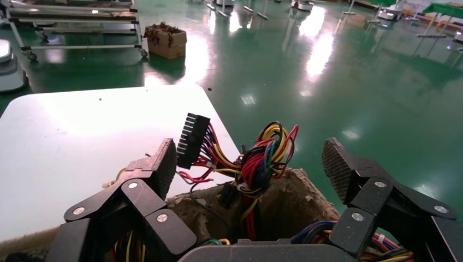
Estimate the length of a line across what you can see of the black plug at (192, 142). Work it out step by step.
True span ≈ 2.1 cm
Edges: (180, 138), (202, 145)
Span in pixels = √((202 − 180)² + (145 − 138)²) = 23 px
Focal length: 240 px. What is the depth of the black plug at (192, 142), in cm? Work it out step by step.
Depth = focal length × true span / span in pixels = 240 × 2.1 / 23 = 21.9 cm
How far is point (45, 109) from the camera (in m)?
0.664
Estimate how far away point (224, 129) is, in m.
0.705
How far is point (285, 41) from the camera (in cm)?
380.7
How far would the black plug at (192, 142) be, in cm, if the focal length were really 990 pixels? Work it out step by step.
Depth = focal length × true span / span in pixels = 990 × 2.1 / 23 = 90.4 cm
